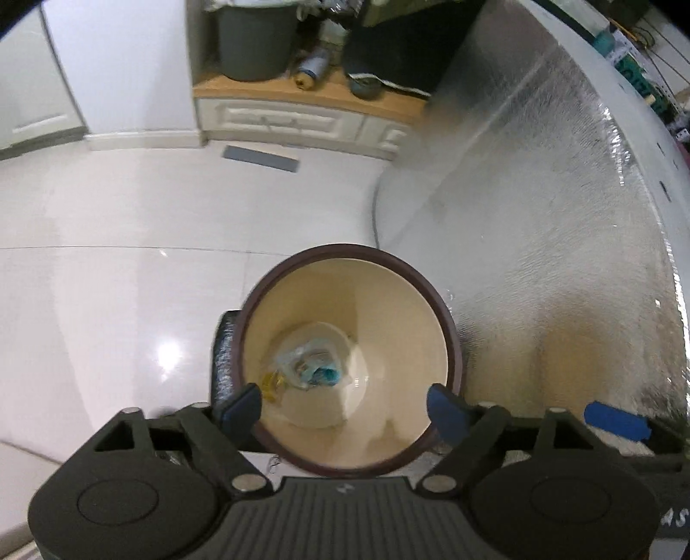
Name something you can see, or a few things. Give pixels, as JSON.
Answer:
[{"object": "bin", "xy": [349, 467]}]

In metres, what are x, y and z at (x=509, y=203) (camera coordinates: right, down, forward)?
(0.211, -0.143, 0.358)

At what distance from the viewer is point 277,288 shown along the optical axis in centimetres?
33.0

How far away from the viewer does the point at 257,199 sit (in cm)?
85.1

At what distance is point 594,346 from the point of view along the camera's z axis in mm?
227

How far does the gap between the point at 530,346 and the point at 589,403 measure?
0.338ft

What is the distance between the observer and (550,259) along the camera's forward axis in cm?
28.9

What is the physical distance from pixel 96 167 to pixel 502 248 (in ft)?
3.80

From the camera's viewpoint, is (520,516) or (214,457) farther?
(214,457)

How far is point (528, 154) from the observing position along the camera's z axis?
12.34 inches

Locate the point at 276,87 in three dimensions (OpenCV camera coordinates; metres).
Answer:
(-0.178, -0.595, 0.674)

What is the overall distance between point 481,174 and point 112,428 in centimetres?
50.2

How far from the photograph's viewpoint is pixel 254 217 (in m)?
0.84

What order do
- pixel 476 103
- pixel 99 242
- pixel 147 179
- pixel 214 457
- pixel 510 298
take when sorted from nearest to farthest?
pixel 214 457, pixel 510 298, pixel 476 103, pixel 99 242, pixel 147 179

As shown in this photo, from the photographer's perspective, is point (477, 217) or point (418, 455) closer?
point (418, 455)

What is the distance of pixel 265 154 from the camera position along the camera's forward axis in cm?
88.4

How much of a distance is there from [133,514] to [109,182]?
1.09 meters

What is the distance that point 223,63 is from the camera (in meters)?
0.60
